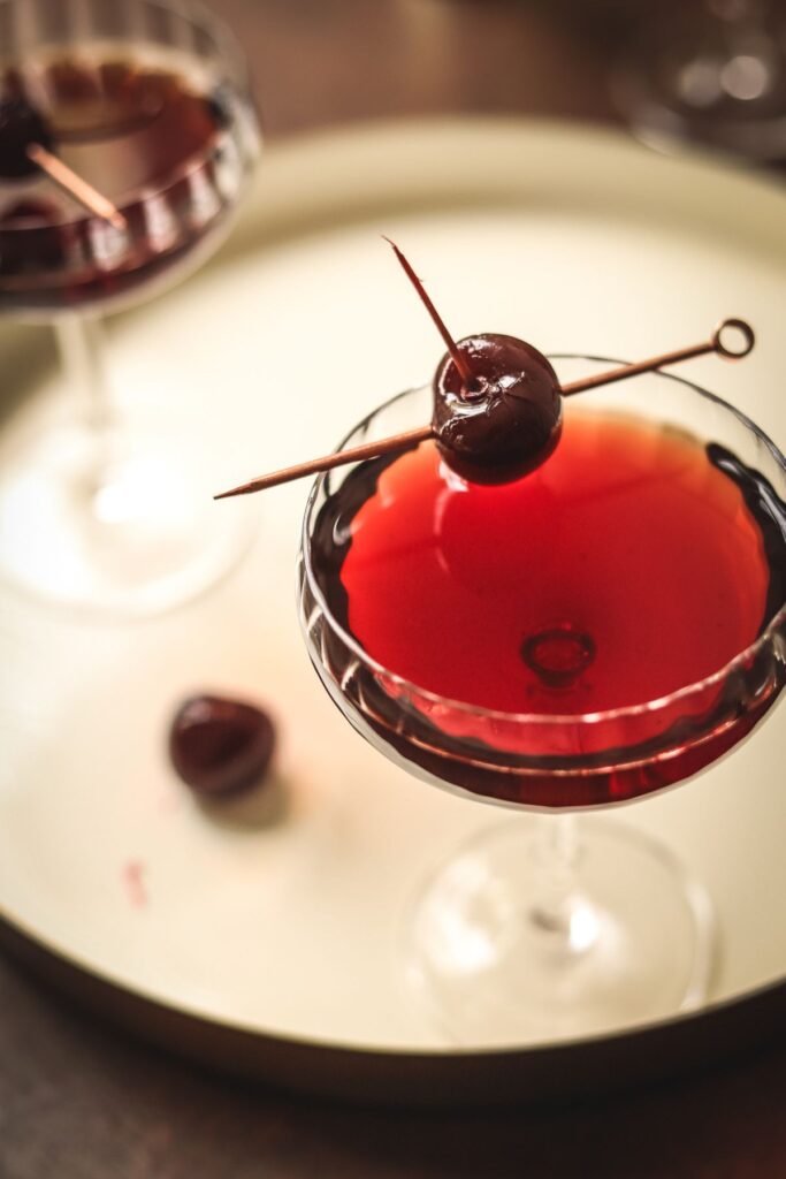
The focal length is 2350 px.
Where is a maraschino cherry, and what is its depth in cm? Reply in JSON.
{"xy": [491, 402], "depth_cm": 40.9}
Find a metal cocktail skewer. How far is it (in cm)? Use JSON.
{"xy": [567, 390], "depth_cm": 43.1}
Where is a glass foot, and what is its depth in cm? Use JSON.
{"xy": [559, 935], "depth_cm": 51.1}
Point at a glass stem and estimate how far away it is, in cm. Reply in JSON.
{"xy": [90, 386], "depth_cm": 59.2}
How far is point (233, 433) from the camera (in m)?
0.603
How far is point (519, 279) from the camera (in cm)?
62.1
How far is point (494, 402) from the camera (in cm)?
40.9
